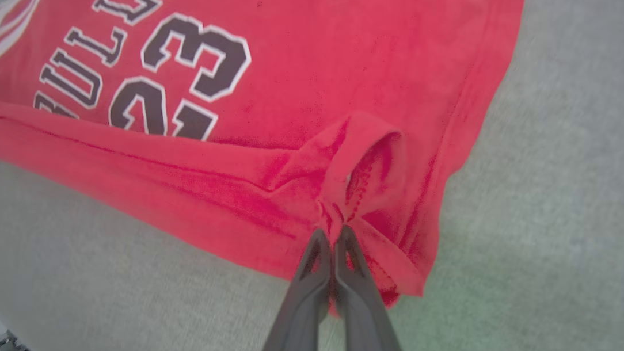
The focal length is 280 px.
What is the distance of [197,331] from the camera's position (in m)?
0.164

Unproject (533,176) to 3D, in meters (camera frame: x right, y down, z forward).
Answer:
(0.109, 0.000, 0.134)

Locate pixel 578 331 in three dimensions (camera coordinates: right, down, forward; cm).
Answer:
(11.9, 7.0, 11.5)

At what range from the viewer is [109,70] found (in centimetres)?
20.1

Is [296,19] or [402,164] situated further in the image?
[296,19]

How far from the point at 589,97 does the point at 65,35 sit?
1.136 feet

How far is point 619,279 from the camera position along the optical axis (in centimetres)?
11.6

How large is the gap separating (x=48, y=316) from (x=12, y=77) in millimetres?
188

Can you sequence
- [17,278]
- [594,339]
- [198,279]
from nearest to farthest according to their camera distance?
[594,339] < [198,279] < [17,278]

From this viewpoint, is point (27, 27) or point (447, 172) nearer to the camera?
point (447, 172)

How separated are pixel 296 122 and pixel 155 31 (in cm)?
12.3

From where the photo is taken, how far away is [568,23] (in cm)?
15.1

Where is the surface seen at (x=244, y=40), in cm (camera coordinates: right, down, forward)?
(-4.1, -8.3, 17.8)

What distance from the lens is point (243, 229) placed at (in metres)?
0.152

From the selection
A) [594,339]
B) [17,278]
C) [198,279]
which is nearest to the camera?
[594,339]

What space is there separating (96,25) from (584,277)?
1.102 ft

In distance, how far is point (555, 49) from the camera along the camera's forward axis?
148 millimetres

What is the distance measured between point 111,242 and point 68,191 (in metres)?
0.056

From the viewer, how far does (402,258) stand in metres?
0.122

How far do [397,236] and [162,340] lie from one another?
15.4 centimetres

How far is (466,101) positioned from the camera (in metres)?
0.138

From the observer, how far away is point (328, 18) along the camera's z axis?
6.53 inches

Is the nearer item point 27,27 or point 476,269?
point 476,269
